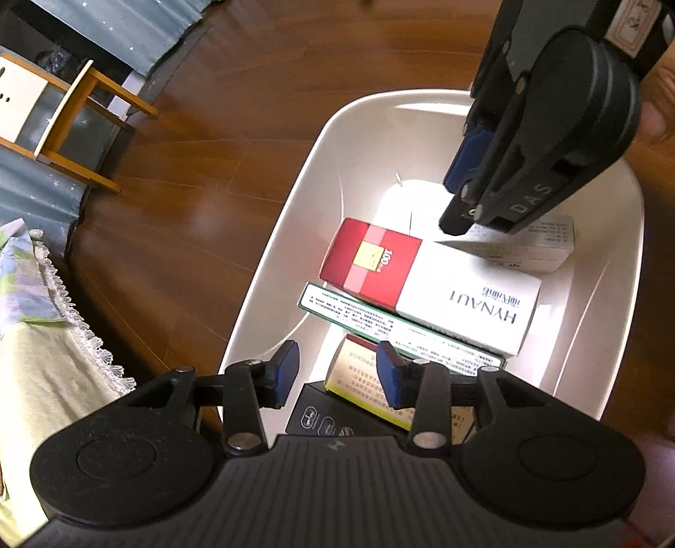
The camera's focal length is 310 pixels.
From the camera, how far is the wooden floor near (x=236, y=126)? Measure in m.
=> 0.747 metres
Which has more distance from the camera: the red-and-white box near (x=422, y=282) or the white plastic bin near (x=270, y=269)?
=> The white plastic bin
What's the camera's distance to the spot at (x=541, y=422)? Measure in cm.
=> 5.8 centimetres
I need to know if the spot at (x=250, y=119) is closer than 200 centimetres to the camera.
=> Yep
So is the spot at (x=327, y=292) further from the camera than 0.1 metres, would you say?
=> Yep
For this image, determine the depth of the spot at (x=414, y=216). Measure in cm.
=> 29.8 centimetres
